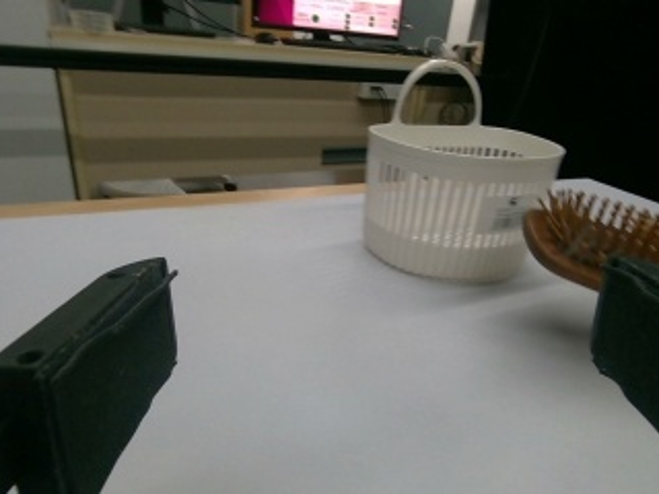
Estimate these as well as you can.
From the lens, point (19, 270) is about 31.4 centimeters away.
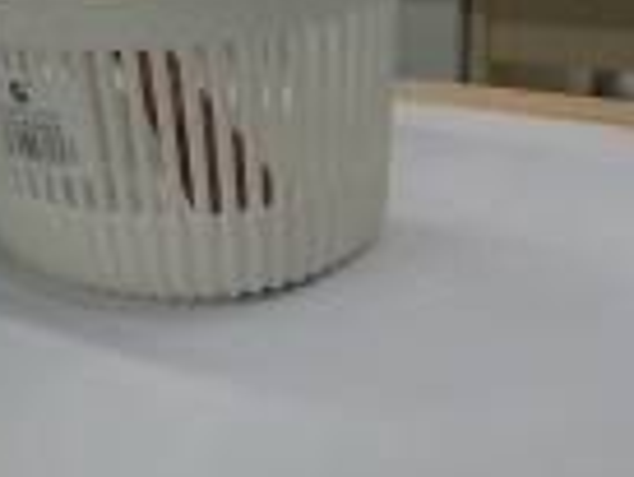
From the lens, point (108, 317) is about 31.0 centimeters away.
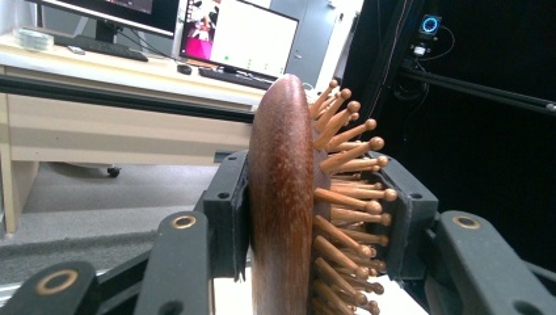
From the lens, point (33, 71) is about 91.5 centimeters away.
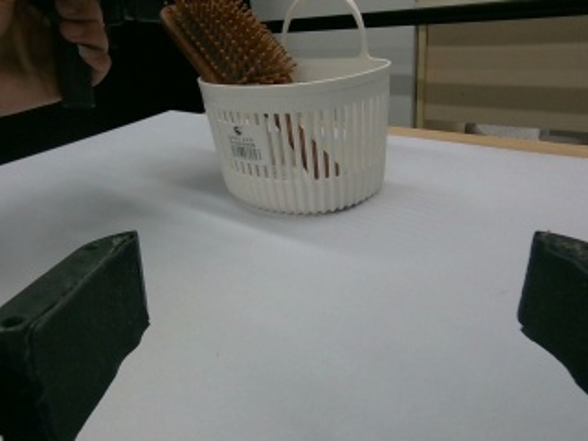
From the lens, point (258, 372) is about 18.7 centimeters away.
